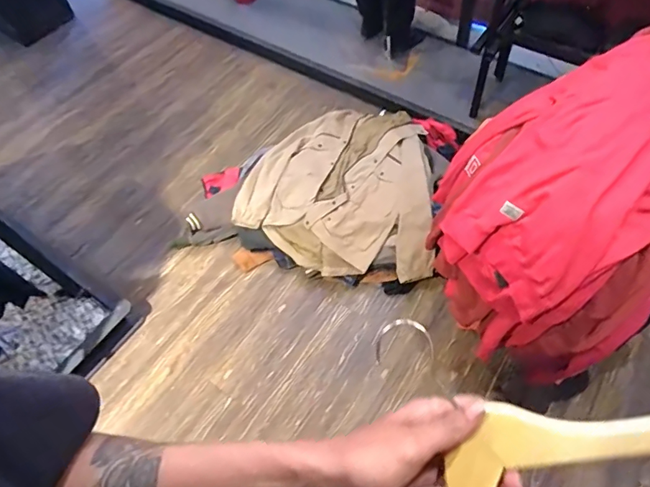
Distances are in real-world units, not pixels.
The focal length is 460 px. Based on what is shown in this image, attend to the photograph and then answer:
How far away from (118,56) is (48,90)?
0.36 meters

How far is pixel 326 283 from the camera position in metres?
1.63

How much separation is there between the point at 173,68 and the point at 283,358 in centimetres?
157.6

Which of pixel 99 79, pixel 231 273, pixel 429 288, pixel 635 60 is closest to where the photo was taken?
pixel 635 60

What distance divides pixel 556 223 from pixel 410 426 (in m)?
0.74

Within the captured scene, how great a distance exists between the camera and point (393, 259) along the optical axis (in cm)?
158.8

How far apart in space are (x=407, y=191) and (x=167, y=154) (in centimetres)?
107.6

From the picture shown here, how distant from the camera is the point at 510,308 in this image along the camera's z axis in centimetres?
101.8

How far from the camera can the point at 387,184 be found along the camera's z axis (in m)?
1.62

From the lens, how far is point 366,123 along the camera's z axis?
70.38 inches

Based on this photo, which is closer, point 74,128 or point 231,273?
point 231,273

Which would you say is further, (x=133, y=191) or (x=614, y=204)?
(x=133, y=191)

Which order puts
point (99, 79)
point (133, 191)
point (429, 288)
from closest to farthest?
1. point (429, 288)
2. point (133, 191)
3. point (99, 79)

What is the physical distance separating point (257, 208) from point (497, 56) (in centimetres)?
104.6

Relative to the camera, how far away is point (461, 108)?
2.06 m

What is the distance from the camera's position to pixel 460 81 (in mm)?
2056

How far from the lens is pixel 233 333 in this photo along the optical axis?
161.3 cm

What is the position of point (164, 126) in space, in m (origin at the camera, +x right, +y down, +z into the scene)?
(-0.733, -0.540, 2.209)

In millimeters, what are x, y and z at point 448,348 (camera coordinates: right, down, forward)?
(412, 350, 1519)

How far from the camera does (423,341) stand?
151.2 centimetres

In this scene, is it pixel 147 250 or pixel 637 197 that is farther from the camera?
pixel 147 250

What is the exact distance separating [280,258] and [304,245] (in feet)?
0.42

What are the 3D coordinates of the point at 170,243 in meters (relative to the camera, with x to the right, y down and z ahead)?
(-0.592, -0.001, 1.846)
